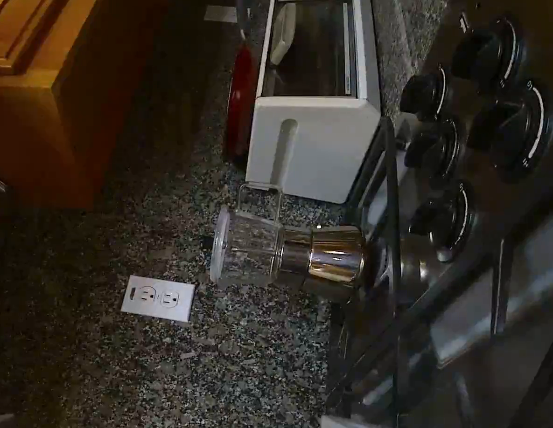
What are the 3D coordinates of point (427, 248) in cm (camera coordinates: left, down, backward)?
(-13.3, 2.9, -42.2)

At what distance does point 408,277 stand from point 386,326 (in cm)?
5.6

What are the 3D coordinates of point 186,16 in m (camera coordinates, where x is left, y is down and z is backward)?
(0.219, -0.515, -1.201)

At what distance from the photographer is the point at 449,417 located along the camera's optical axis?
1.004 ft

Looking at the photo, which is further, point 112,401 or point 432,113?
point 112,401

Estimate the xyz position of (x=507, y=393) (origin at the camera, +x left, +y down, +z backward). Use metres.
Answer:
(-0.131, 0.096, -0.253)

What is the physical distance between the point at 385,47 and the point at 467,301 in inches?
22.24

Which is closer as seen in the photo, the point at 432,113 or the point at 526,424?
the point at 526,424

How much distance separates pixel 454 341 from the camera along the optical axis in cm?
33.2

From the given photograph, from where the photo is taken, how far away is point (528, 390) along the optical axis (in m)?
0.233

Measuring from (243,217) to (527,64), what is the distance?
1.123 ft

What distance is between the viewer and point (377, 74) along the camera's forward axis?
0.774 metres

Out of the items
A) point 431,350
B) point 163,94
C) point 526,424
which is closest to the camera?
point 526,424

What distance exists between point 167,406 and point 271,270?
0.859 feet

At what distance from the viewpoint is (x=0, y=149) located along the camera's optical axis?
2.241 ft

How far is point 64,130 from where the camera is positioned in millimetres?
647

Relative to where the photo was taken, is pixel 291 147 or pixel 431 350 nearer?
pixel 431 350

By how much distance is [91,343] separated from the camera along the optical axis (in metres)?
0.656

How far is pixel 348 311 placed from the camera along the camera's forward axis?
2.008 feet

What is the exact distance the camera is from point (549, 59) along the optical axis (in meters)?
0.293

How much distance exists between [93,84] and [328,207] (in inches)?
18.35

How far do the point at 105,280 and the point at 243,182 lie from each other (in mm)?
325

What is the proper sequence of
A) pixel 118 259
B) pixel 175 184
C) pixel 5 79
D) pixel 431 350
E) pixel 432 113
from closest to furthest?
pixel 431 350
pixel 432 113
pixel 5 79
pixel 118 259
pixel 175 184
